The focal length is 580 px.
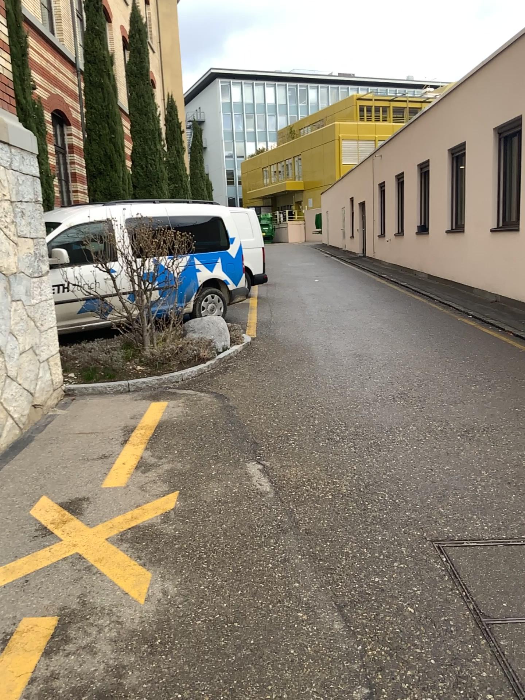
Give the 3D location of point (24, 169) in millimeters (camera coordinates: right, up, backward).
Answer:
(-1859, 1357, -4566)

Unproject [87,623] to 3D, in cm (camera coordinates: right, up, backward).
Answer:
(-68, -110, -228)

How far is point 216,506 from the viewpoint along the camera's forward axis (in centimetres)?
322

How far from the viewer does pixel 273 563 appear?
266 centimetres

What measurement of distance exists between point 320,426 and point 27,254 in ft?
8.73

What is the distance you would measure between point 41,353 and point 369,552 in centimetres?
322

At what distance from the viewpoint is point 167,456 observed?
153 inches

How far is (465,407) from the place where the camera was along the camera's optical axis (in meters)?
4.81

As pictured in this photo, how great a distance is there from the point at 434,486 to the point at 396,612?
3.96 ft

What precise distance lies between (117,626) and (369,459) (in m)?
2.00

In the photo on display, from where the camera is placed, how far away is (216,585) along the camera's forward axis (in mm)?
2508

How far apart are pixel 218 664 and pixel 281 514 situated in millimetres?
1108

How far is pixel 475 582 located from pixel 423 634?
0.43m

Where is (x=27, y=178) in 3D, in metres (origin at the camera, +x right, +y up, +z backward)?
(-1.85, 1.30, -4.60)

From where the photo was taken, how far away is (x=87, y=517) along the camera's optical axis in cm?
311

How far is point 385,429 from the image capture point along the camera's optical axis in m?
4.30

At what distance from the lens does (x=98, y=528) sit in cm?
282

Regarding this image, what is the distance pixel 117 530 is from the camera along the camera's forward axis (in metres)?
2.87
